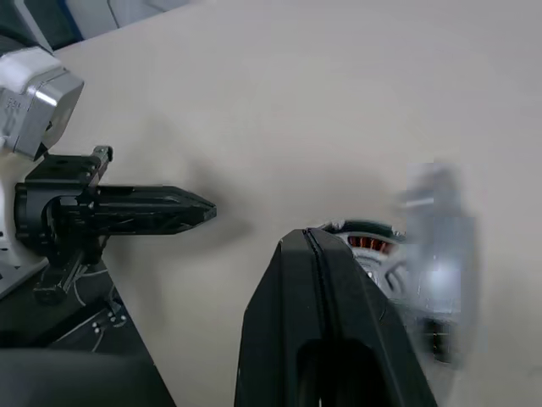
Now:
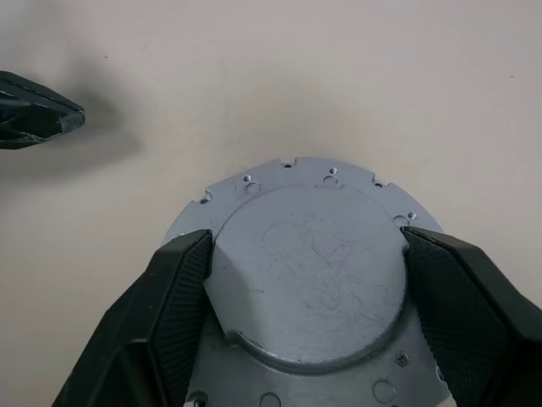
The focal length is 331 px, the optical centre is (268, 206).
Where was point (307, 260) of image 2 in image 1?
[378, 279]
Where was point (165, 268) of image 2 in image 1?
on the gripper
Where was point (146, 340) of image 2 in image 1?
on the gripper
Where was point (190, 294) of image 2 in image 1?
on the gripper
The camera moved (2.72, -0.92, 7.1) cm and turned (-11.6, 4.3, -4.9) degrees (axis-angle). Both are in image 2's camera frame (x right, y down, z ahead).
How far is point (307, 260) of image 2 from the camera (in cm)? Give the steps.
Same point in image 1: (378, 279)
Lens distortion: small
Corrected for the turn = (378, 279) rotated by (11.6, -4.3, 4.9) degrees = (345, 218)
Parallax in y = 218 − 260 = -42 px
Pixels from centre = 218 − 206 = 12 px
Depth = (focal length × move down − pixels from centre × move ahead) / parallax = (331 × (-0.92) − 12 × 7.1) / (-42) = (-304.52 − 85.2) / (-42) = -389.72 / (-42) = 9.3 cm
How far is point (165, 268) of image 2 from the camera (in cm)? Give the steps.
Same point in image 1: it moves with the camera, so can't triangulate
Estimated depth ≈ 7.0 cm
